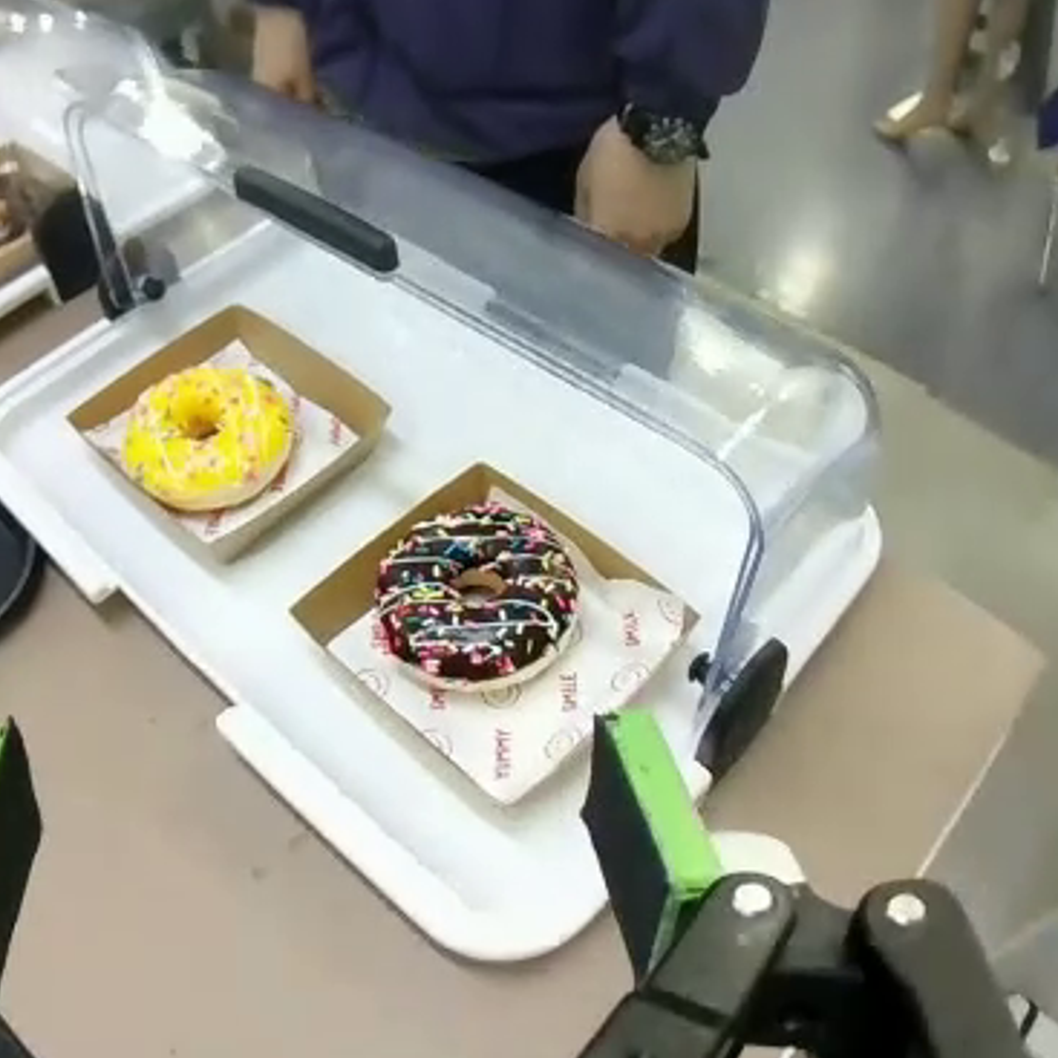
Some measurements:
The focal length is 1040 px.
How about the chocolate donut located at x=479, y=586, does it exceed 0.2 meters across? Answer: No
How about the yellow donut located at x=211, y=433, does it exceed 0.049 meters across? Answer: Yes
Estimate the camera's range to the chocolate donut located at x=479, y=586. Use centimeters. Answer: Approx. 48.1 centimeters
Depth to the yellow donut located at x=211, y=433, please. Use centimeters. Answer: Approx. 58.5 centimeters
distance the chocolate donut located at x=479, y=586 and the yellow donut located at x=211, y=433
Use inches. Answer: Approx. 7.4 inches
